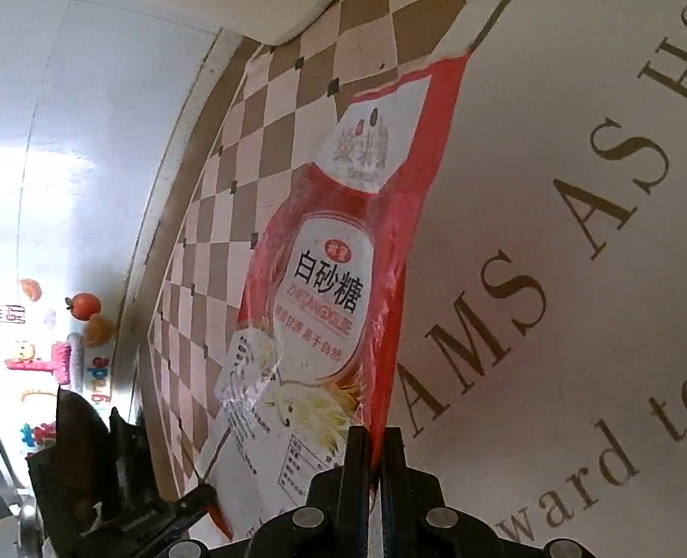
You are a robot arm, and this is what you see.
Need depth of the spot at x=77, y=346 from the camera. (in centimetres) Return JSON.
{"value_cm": 58.3}

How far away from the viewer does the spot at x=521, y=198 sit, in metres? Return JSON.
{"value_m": 0.110}

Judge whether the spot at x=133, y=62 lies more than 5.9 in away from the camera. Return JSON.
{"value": true}

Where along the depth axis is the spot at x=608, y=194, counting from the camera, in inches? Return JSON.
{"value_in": 3.5}

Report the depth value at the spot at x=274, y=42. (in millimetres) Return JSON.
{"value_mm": 300}

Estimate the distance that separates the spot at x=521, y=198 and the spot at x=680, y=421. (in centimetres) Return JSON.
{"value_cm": 7.7}

